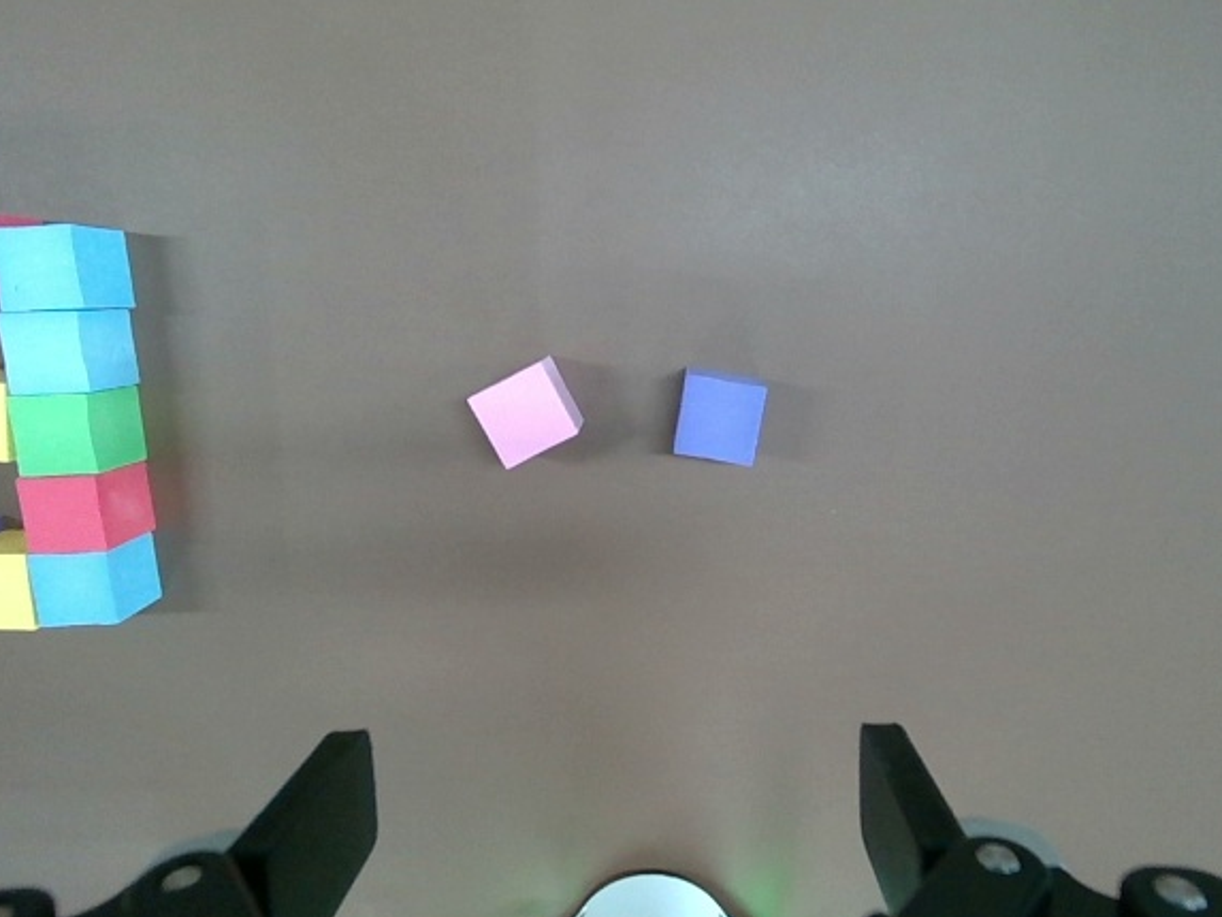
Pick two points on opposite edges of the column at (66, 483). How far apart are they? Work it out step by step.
Physical size ≈ 29.8 cm
Endpoints: (44, 226), (78, 623)
Size in pixels = √((78 − 44)² + (623 − 226)²) = 398 px
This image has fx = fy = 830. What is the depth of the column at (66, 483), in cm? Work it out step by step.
Distance from the camera = focal length × physical size ÷ size in pixels = 830 × 29.8 ÷ 398 = 62.1 cm
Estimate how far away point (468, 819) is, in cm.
73.2
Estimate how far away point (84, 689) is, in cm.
71.0
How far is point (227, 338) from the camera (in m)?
0.65
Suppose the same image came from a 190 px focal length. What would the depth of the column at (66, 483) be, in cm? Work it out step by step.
Distance from the camera = focal length × physical size ÷ size in pixels = 190 × 29.8 ÷ 398 = 14.2 cm
